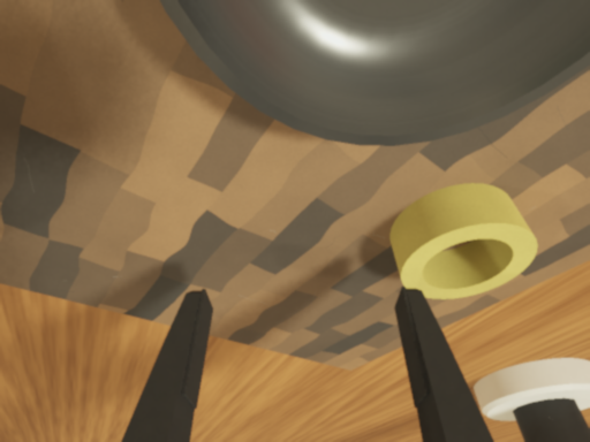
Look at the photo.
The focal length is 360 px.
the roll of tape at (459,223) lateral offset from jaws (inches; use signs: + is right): +2
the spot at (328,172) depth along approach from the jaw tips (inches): 1
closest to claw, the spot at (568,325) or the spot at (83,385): spot at (568,325)
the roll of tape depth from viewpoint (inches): 5
